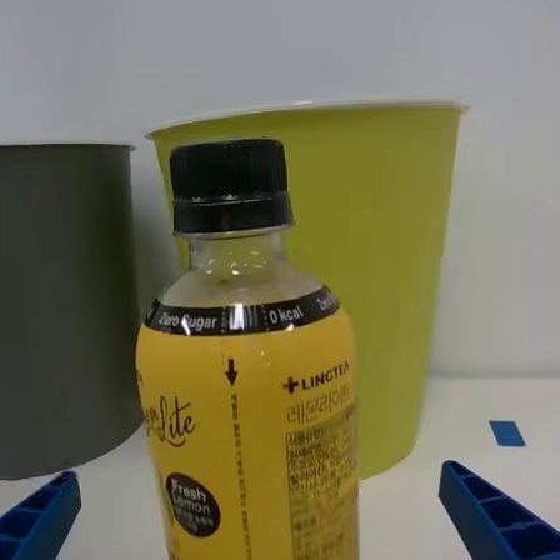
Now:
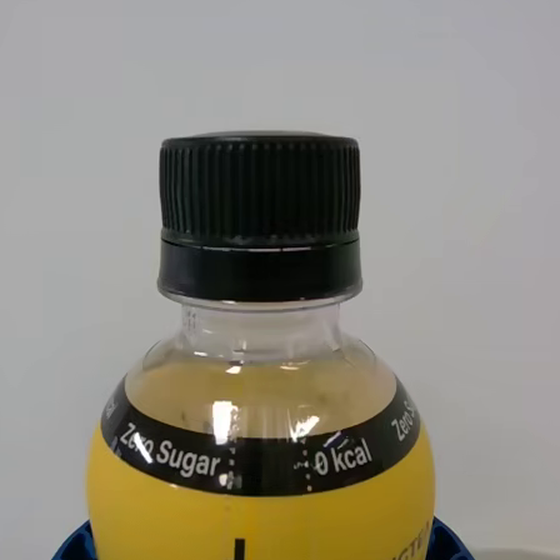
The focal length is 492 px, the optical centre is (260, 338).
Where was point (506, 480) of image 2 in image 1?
[361, 58]
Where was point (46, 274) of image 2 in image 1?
out of view
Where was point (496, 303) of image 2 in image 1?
out of view
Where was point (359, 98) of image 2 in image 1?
out of view
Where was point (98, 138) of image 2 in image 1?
out of view
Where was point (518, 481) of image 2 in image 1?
[370, 61]
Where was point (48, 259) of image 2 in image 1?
out of view
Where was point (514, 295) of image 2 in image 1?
out of view
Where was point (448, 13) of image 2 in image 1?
out of view
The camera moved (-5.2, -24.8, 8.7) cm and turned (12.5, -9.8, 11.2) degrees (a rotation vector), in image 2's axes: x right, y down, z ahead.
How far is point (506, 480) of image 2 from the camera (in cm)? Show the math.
In image 1: (361, 58)
Lens distortion: small
Corrected for the turn = (361, 58) rotated by (-12.5, 9.8, -11.2) degrees = (394, 157)
Shift in y = 157 - 480 = -323 px
Pixels from centre = 157 - 338 = -181 px
Depth = (focal length * move down - pixels from centre * move ahead) / shift = (492 * (-24.8) - (-181) * 8.7) / (-323) = (-12201.6 - (-1574.7)) / (-323) = -10626.9 / (-323) = 32.9 cm
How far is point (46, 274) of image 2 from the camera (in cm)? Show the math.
In image 1: out of view, so can't triangulate
Depth ≈ 34.7 cm
